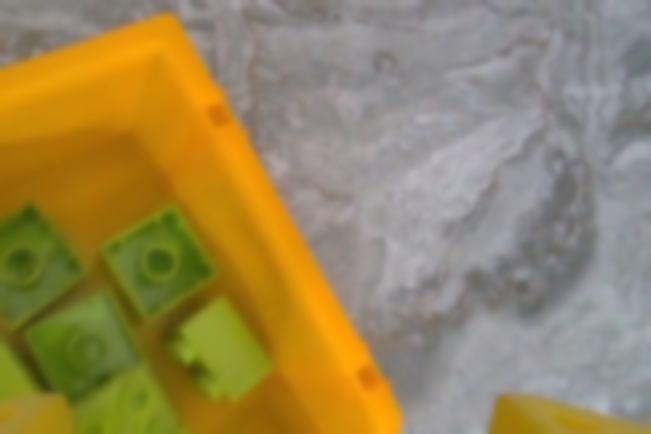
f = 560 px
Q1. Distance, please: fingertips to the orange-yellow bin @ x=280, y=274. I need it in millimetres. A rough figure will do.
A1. 79 mm

